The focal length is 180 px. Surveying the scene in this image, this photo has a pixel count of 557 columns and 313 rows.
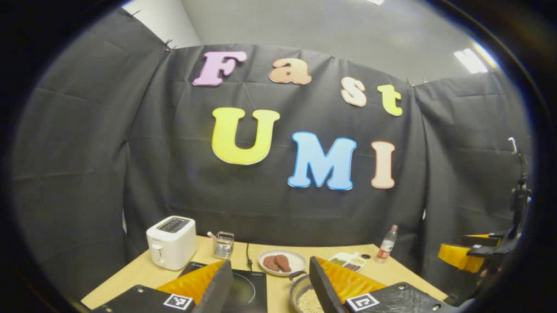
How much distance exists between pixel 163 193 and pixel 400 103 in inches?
68.46

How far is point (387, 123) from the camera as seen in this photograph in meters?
1.007

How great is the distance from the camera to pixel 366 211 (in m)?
0.931

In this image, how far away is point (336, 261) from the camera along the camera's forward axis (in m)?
0.661

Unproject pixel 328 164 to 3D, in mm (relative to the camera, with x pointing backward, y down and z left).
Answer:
(-941, 43, -276)

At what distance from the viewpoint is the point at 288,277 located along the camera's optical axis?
53.7cm

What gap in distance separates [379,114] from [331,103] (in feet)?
1.157

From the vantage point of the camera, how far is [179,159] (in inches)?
34.32

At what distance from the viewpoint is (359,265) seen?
611 millimetres

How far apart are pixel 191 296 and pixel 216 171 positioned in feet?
2.841

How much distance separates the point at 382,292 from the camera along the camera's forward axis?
2.30 inches

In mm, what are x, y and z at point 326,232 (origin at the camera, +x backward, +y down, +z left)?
(-899, 488, -286)

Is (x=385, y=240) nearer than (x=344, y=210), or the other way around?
(x=385, y=240)

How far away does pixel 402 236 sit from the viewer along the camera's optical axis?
0.923m

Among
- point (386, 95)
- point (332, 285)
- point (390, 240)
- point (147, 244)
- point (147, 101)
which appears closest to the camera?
point (332, 285)

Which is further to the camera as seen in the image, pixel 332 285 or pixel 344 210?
pixel 344 210

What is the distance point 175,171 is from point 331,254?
1.009m

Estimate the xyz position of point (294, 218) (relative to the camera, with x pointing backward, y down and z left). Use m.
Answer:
(-0.895, 0.379, -0.089)

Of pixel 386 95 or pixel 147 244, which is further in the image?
pixel 386 95

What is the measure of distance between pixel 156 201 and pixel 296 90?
1107mm

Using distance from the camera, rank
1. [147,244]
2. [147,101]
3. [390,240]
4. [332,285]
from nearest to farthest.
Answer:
[332,285], [390,240], [147,244], [147,101]

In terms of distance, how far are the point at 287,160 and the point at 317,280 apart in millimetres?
827

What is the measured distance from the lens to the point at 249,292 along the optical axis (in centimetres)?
37.4
